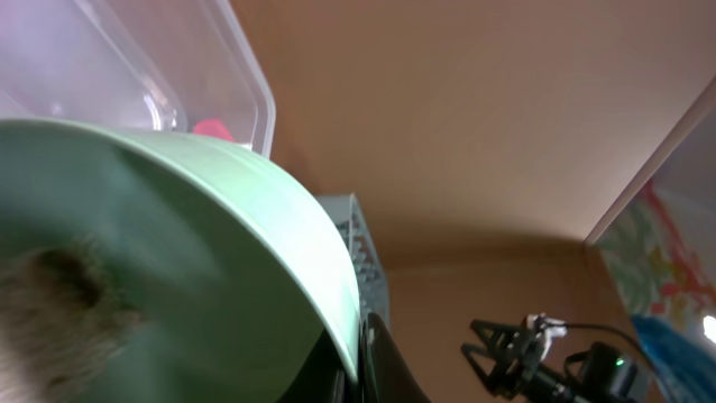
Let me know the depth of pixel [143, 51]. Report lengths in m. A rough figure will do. 0.30
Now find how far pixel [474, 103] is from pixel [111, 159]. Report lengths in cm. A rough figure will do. 68
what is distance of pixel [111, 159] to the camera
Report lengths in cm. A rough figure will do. 11
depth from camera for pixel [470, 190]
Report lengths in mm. 933
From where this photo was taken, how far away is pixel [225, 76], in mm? 307
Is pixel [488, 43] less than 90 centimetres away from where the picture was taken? yes
